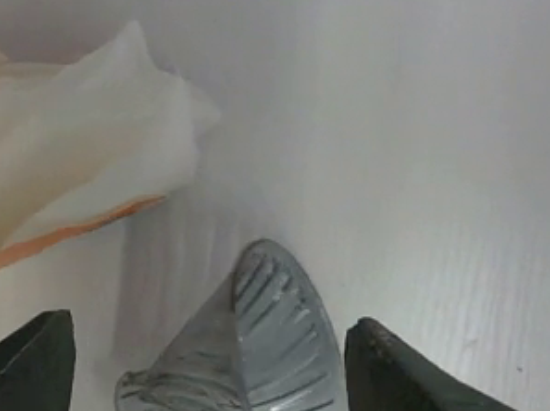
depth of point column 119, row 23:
0.32 meters
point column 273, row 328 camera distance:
0.34 meters
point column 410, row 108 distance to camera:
0.34 meters
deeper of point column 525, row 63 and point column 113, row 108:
Point column 525, row 63
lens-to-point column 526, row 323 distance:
0.36 meters
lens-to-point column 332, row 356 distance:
0.35 meters
